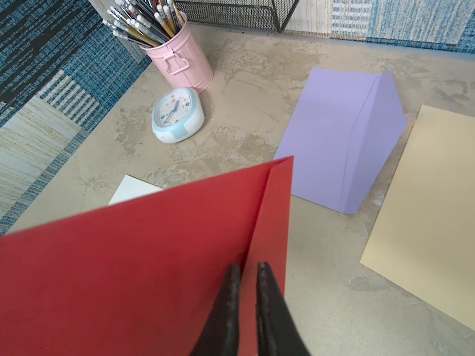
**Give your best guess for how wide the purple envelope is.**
5.8 inches.

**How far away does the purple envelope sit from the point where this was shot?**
13.3 inches.

